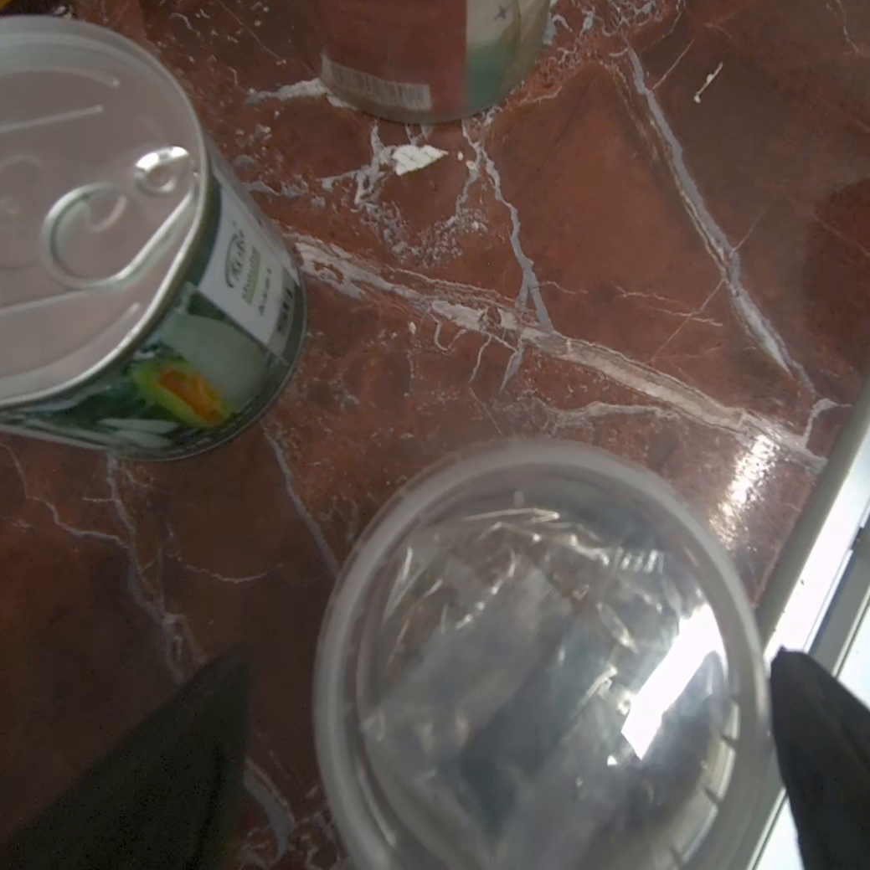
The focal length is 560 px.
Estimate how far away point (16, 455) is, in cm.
15.0
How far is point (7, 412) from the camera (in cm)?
9.6
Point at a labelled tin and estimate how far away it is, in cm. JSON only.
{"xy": [31, 268], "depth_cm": 10.2}
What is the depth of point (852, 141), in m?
0.184
